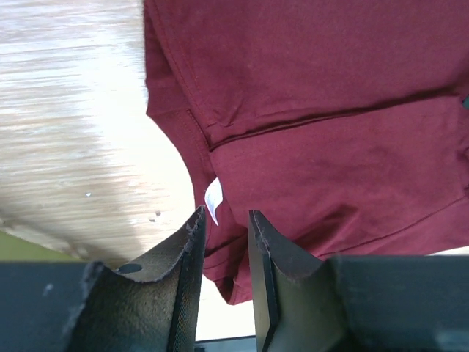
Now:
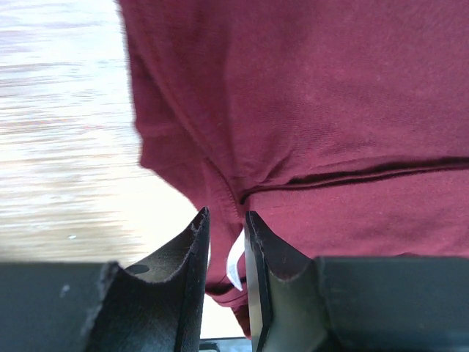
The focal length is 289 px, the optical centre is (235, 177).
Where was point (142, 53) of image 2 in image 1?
[154, 34]
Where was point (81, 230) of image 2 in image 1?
[96, 186]
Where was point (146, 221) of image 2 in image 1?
[147, 177]
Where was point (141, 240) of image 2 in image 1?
[142, 198]
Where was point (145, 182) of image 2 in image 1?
[149, 137]
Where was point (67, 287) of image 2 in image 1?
on the gripper
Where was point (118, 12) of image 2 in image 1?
[142, 12]
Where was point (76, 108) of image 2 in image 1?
[110, 74]
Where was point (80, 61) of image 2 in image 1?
[117, 42]
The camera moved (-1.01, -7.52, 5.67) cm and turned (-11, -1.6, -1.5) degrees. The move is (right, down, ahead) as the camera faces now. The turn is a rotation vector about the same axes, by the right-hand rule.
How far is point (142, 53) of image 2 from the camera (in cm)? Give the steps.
In image 1: (154, 34)
Lens distortion: small
Corrected for the turn = (154, 34) rotated by (11, 1.6, 1.5) degrees = (158, -44)
Disparity in y = -44 - 53 = -97 px
Pixels from centre = -44 - 177 = -221 px
Depth = (focal length * move down - pixels from centre * move ahead) / disparity = (289 * (-7.52) - (-221) * 5.67) / (-97) = (-2173.28 - (-1253.07)) / (-97) = -920.21 / (-97) = 9.5 cm
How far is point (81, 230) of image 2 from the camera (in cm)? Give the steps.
In image 1: (96, 186)
Lens distortion: small
Corrected for the turn = (96, 186) rotated by (11, 1.6, 1.5) degrees = (105, 127)
Disparity in y = 127 - 230 = -103 px
Pixels from centre = 127 - 177 = -50 px
Depth = (focal length * move down - pixels from centre * move ahead) / disparity = (289 * (-7.52) - (-50) * 5.67) / (-103) = (-2173.28 - (-283.5)) / (-103) = -1889.78 / (-103) = 18.3 cm
